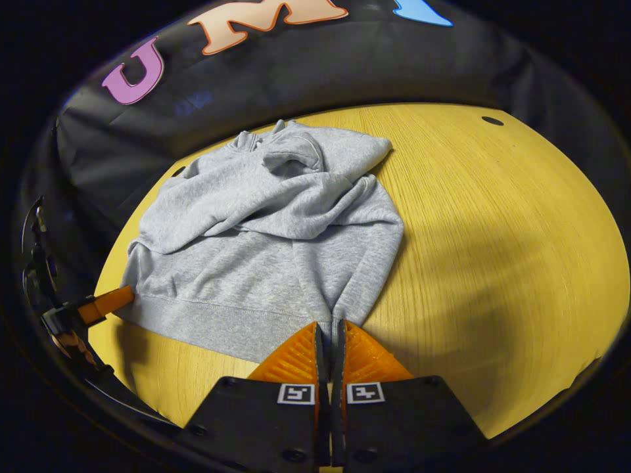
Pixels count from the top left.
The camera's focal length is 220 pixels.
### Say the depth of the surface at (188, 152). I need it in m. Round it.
0.60m

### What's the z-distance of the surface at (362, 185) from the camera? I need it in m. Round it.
0.20m

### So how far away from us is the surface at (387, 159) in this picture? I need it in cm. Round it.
25cm

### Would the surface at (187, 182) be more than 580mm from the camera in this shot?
no

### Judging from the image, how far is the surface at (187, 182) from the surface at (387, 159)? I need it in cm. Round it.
28cm

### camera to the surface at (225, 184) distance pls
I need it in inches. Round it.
10in

